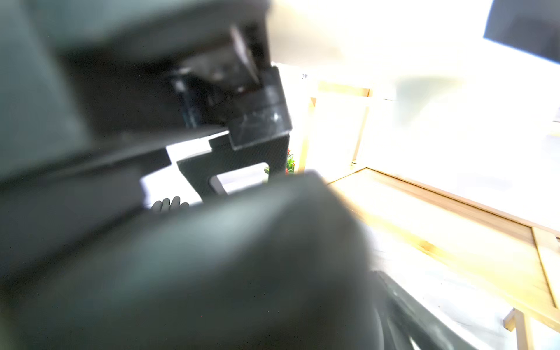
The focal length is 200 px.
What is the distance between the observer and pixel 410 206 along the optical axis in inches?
12.75

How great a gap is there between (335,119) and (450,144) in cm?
36.2

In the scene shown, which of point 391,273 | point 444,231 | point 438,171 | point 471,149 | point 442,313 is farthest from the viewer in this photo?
point 438,171

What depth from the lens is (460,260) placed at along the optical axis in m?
0.219

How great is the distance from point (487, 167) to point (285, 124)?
63.7 centimetres

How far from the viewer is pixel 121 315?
0.028 metres

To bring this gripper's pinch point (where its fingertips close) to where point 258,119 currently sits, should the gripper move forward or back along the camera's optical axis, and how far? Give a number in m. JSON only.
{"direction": "back", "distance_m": 0.036}

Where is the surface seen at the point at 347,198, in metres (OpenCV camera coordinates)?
(0.114, 0.042, 0.318)

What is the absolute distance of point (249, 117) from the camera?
5.9 cm

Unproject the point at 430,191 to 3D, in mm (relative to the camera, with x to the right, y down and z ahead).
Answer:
(300, 38, 382)

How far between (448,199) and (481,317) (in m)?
0.205

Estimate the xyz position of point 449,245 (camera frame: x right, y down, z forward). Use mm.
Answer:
(215, 87, 244)

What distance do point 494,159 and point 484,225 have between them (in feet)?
0.868

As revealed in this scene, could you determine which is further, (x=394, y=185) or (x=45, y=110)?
(x=394, y=185)

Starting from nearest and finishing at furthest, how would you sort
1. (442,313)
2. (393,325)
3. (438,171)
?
(393,325)
(442,313)
(438,171)

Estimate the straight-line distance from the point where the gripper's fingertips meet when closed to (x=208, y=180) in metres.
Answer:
0.062

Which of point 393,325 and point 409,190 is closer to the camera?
point 393,325

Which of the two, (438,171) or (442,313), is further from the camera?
(438,171)

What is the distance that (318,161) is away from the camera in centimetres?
37.9

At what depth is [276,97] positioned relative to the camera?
0.058 meters

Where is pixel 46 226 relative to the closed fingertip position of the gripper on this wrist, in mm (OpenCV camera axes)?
(-34, -43, -67)

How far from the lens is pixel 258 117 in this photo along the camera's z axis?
0.059m

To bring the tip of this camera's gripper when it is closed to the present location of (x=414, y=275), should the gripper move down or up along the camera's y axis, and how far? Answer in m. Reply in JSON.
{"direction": "down", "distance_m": 0.159}

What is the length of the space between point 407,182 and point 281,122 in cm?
44.5

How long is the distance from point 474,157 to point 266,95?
2.099 feet

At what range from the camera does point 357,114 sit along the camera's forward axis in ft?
1.407

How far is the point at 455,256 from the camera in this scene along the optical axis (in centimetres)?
22.4
